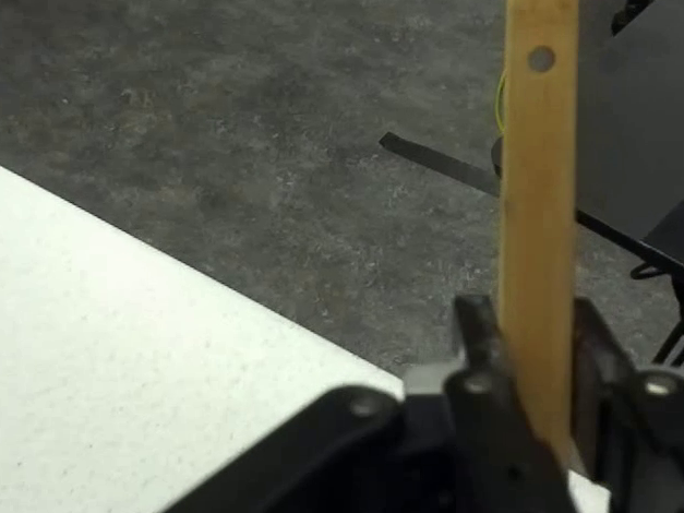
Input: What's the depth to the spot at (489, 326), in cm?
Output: About 14.9 centimeters.
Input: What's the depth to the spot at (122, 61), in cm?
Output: About 261.1 centimeters.
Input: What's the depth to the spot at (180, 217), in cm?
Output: About 203.7 centimeters.
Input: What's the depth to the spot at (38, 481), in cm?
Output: About 45.0 centimeters.
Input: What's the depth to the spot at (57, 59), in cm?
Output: About 275.6 centimeters.
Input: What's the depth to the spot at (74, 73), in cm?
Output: About 266.5 centimeters.
